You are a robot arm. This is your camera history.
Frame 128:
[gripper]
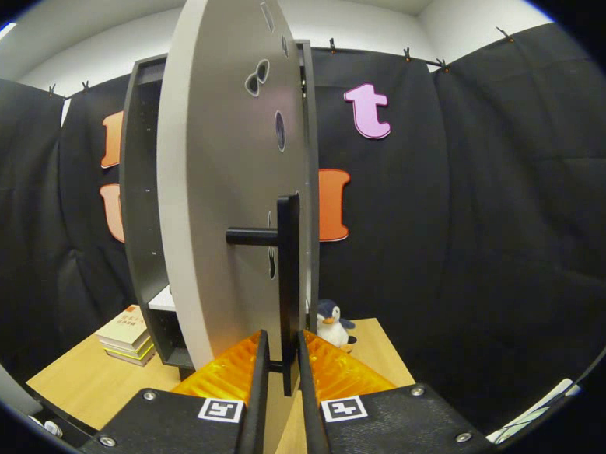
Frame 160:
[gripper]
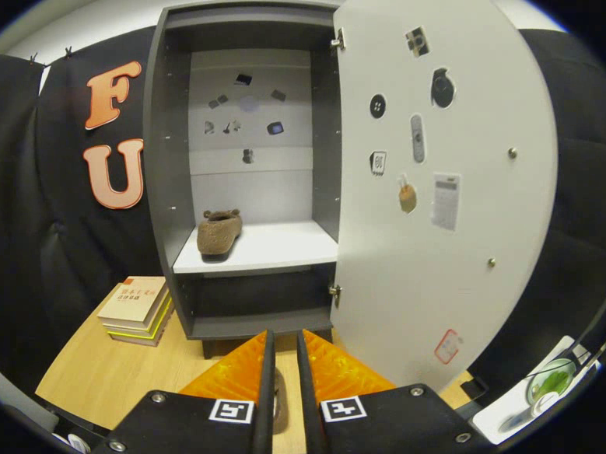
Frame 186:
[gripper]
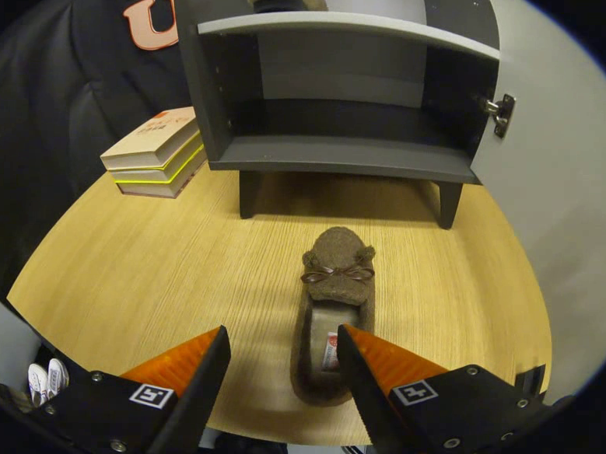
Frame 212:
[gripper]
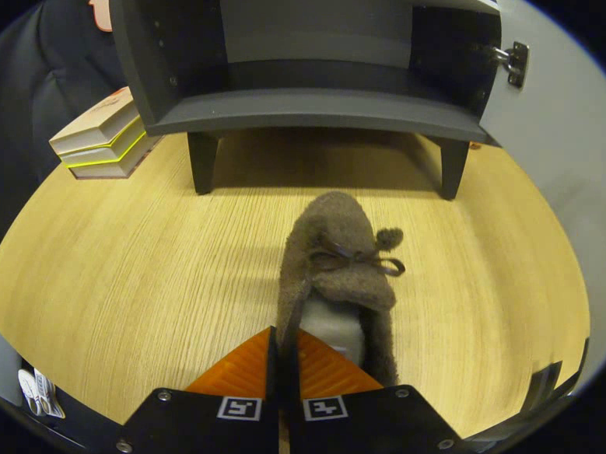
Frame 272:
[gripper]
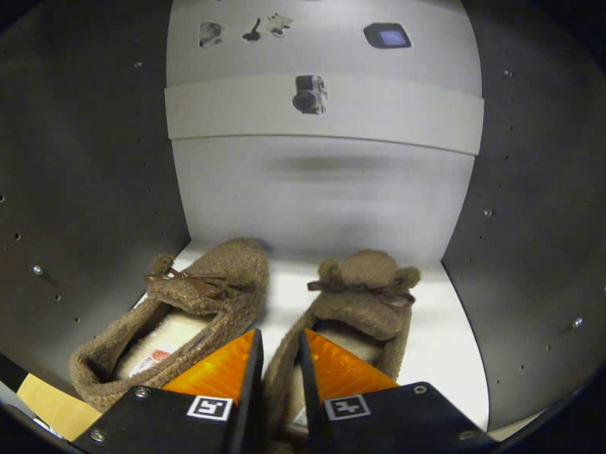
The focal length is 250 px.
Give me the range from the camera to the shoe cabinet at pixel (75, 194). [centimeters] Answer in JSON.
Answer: {"result_cm": 13.7}
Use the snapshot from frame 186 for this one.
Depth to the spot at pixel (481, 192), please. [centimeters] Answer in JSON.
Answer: {"result_cm": 39.8}
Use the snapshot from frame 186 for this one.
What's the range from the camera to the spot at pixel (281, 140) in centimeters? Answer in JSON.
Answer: {"result_cm": 31.0}
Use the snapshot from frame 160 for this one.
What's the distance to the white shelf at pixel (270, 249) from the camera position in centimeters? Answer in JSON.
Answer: {"result_cm": 53.3}
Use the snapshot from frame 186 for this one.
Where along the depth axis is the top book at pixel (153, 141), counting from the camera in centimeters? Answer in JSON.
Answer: {"result_cm": 36.1}
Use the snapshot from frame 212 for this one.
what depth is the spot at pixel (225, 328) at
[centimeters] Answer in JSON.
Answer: {"result_cm": 18.4}
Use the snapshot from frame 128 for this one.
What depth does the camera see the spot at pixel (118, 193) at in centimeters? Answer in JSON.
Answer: {"result_cm": 86.3}
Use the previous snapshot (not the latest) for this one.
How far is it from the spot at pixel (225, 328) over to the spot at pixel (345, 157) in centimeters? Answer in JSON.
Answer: {"result_cm": 26.4}
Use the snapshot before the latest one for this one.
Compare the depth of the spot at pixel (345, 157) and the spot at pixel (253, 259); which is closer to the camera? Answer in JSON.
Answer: {"result": "spot at pixel (253, 259)"}
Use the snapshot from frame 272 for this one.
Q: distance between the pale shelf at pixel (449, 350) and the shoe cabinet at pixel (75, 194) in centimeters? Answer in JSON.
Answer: {"result_cm": 34.8}
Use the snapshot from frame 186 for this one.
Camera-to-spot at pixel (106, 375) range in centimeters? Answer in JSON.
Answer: {"result_cm": 6.3}
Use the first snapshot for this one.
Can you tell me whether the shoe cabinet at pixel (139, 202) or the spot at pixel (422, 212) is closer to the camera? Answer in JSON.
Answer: {"result": "shoe cabinet at pixel (139, 202)"}
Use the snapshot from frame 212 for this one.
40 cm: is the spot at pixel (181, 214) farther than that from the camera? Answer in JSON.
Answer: {"result": false}
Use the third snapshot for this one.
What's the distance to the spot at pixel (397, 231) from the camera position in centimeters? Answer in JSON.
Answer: {"result_cm": 33.8}
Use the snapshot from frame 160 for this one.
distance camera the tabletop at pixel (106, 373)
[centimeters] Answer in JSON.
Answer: {"result_cm": 37.1}
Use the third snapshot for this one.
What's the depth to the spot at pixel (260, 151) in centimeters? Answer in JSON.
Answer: {"result_cm": 28.8}
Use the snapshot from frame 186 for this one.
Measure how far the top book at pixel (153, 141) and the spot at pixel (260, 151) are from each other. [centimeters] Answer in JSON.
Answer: {"result_cm": 22.8}
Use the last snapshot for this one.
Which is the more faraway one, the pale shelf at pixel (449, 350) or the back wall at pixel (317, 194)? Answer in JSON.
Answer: {"result": "back wall"}
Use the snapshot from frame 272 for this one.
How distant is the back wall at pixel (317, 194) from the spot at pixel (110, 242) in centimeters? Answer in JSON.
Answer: {"result_cm": 21.8}
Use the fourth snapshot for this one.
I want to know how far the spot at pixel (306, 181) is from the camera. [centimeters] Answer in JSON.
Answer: {"result_cm": 28.7}
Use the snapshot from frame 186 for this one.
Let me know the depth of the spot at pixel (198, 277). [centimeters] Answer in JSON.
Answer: {"result_cm": 29.3}
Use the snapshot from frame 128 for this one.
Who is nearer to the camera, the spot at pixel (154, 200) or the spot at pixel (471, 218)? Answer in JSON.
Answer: {"result": "spot at pixel (154, 200)"}
